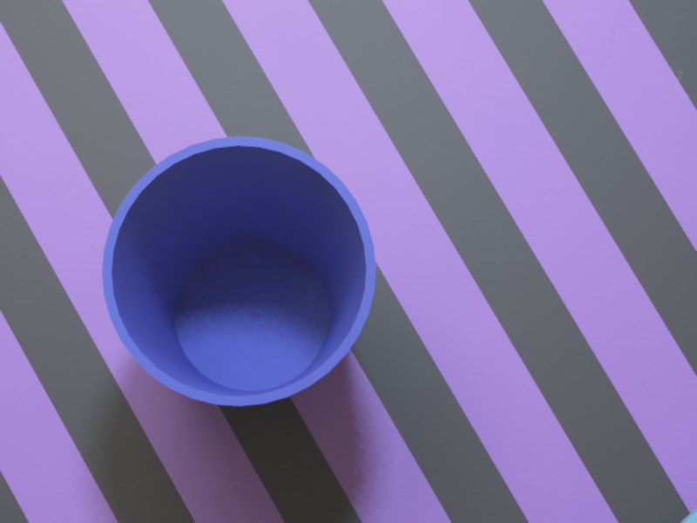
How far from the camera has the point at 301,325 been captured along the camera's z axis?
32.52 inches

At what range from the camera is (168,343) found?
0.803 meters

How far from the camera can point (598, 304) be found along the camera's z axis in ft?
2.725

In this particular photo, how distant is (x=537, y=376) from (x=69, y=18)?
21.1 centimetres

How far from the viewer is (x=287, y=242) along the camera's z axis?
82.7 cm

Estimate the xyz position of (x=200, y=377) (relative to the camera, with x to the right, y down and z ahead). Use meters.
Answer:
(-0.050, 0.039, 0.804)

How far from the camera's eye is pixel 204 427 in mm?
824

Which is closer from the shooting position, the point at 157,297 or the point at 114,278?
the point at 114,278

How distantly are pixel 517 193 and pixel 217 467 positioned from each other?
0.143 m

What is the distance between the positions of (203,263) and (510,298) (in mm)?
109

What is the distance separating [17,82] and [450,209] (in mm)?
161

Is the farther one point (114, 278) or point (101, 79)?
point (101, 79)

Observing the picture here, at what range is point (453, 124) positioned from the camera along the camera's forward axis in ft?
2.766

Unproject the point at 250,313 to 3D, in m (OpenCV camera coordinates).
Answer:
(-0.034, 0.018, 0.827)

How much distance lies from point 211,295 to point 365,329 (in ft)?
0.181

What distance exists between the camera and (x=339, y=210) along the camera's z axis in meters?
0.759

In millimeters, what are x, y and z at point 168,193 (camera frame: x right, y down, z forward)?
(-58, -22, 766)

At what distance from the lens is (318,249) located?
0.809m

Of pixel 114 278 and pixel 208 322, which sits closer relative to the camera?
pixel 114 278

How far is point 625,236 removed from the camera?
0.835 meters

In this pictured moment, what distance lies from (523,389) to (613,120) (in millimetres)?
102
